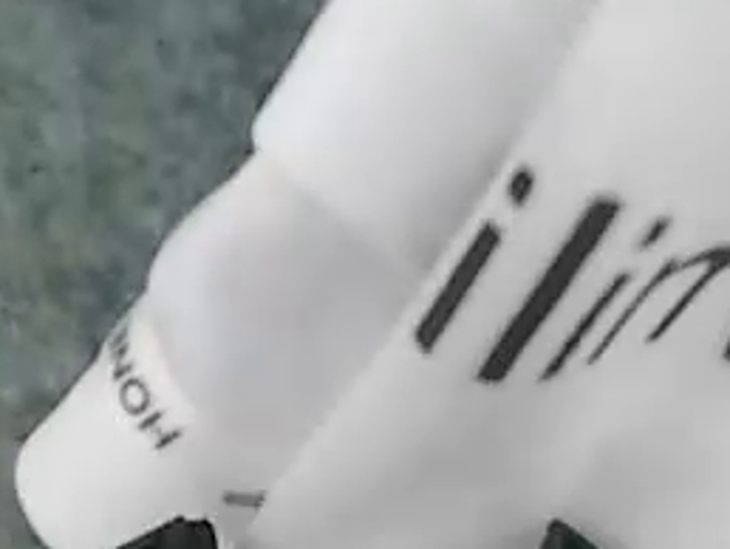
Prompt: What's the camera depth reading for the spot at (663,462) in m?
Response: 0.126 m

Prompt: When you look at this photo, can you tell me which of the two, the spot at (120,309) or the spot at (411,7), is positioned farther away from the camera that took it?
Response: the spot at (120,309)

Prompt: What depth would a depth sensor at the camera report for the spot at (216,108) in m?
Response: 0.126 m

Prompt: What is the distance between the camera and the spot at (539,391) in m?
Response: 0.125 m

